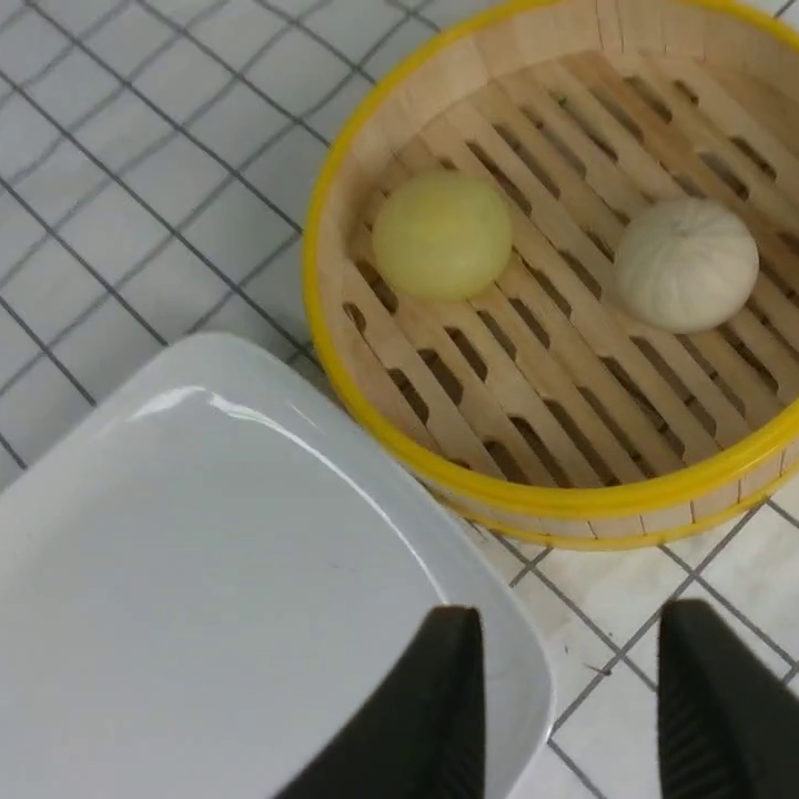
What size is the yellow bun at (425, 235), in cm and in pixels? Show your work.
Physical span ≈ 5.5 cm
Opposite edges: (372, 235), (511, 235)
Span in pixels = 511 - 372 = 139 px
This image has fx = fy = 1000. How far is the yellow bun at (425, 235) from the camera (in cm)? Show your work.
Depth = focal length · physical span / span in pixels = 1000 · 5.5 / 139 = 39.6 cm
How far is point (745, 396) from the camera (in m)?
0.374
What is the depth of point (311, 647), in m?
0.392
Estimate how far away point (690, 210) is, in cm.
36.9
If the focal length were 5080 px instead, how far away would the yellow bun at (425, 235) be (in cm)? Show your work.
Depth = focal length · physical span / span in pixels = 5080 · 5.5 / 139 = 201.0 cm
